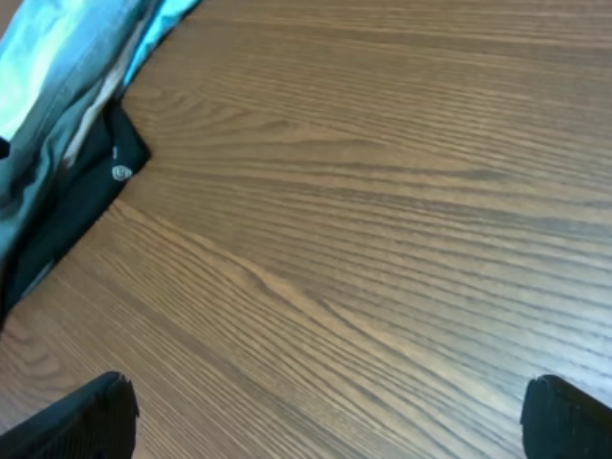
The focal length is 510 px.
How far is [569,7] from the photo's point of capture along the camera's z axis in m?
0.324

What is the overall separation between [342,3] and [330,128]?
0.407ft

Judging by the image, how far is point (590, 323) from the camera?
0.865 ft

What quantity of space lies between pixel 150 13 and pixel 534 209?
480mm

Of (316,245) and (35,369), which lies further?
(35,369)

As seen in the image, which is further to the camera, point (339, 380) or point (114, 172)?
point (114, 172)

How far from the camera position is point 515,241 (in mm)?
298

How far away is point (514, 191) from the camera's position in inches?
12.08

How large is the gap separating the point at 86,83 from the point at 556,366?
51.4 centimetres

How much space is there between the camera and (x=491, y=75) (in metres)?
0.339

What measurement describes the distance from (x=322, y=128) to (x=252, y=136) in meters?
0.072

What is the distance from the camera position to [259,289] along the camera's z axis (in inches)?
15.26

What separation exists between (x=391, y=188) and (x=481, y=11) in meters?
0.147

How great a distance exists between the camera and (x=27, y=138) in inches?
20.77

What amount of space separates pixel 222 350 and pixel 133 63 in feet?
1.168

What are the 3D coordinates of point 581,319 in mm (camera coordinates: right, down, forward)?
(149, 48, 267)

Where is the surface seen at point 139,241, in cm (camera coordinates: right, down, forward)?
(-15.5, 1.1, 48.0)

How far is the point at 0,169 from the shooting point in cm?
52.3

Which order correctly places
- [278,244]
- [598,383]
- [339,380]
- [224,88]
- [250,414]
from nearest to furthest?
[598,383], [339,380], [250,414], [278,244], [224,88]

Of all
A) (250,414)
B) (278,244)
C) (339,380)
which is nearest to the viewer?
(339,380)

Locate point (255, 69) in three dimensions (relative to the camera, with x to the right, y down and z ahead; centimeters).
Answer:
(-4.7, -15.0, 47.1)

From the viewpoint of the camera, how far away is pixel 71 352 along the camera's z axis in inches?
18.95
